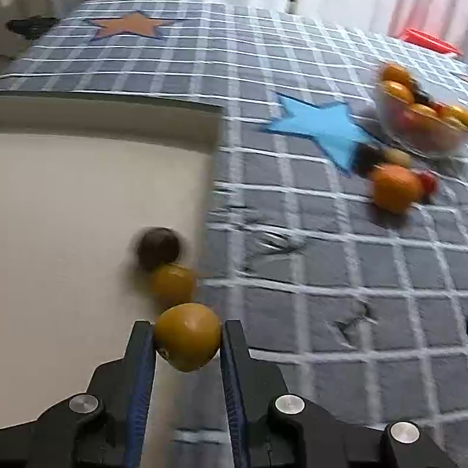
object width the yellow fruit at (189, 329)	2.1 centimeters
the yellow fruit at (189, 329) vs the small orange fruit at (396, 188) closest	the yellow fruit
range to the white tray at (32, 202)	24.7 centimeters
